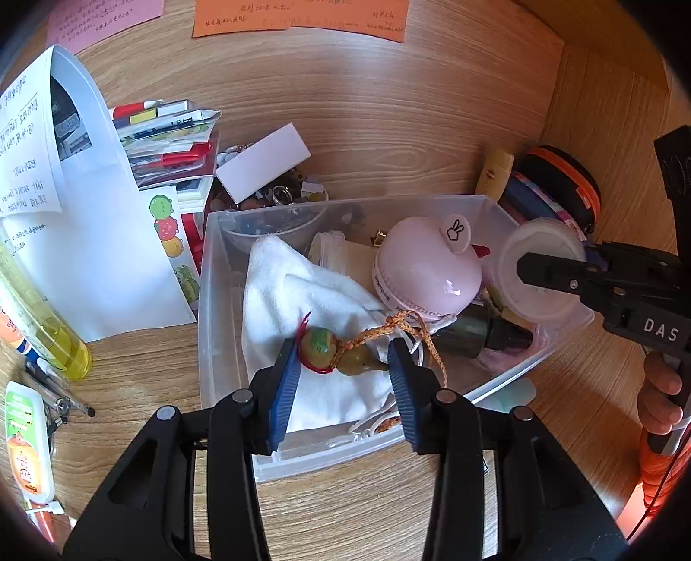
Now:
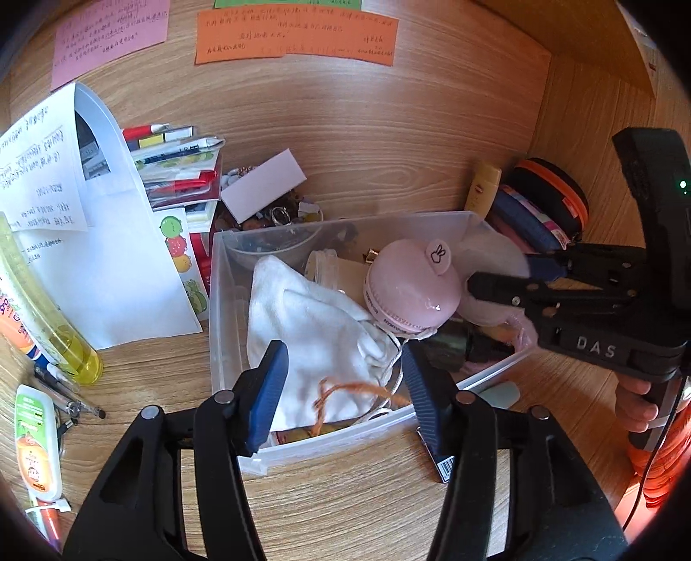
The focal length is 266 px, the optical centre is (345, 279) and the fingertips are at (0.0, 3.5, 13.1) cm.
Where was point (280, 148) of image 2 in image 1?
[282, 123]
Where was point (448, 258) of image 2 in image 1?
[468, 235]
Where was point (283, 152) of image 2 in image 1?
[286, 127]
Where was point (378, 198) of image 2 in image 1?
[386, 180]
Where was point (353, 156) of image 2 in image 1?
[360, 135]
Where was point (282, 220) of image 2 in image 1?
[283, 200]
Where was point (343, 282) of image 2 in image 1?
[351, 266]
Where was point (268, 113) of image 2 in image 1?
[270, 88]
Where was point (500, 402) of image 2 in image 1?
[512, 401]
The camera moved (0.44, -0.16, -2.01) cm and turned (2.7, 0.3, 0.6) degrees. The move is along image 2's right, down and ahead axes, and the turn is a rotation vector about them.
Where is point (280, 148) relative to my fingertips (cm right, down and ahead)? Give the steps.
Match in image 1: (282, 123)
Lens distortion: too large to triangulate
Depth by eye ~ 25.7 cm
Right of the camera ~ -7.1 cm
Down from the camera ~ -14.2 cm
Offset = (right, down, depth) - fingertips = (-7.1, -14.2, 25.7) - (0.0, 3.5, 13.1) = (-7.1, -17.7, 12.6) cm
If I closed now, would that point be between the fingertips? no
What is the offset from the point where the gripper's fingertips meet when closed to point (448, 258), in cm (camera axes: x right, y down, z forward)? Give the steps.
Match in image 1: (468, 235)
Lens distortion: too large to triangulate
Depth by eye ~ 14.3 cm
Right of the camera ~ 5.9 cm
Down from the camera ~ -1.2 cm
Offset = (right, down, depth) - fingertips = (5.9, -1.2, 14.3) - (0.0, 3.5, 13.1) = (5.9, -4.7, 1.2) cm
If I closed now, would that point be between the fingertips? no
